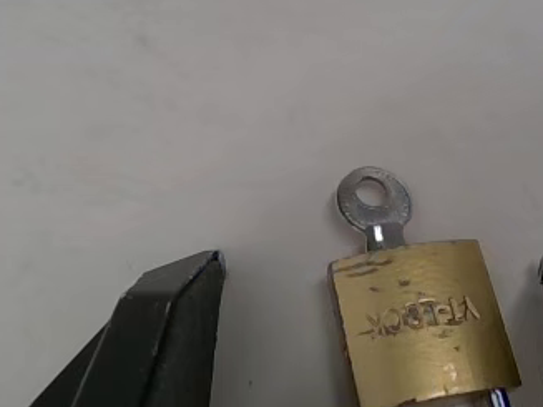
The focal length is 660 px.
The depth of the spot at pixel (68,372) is 7.0 centimetres.
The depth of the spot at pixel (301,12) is 12.3 centimetres.
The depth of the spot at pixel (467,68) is 11.8 centimetres.
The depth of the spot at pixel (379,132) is 11.4 centimetres.
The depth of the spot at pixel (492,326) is 9.2 centimetres.
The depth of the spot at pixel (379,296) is 9.4 centimetres.
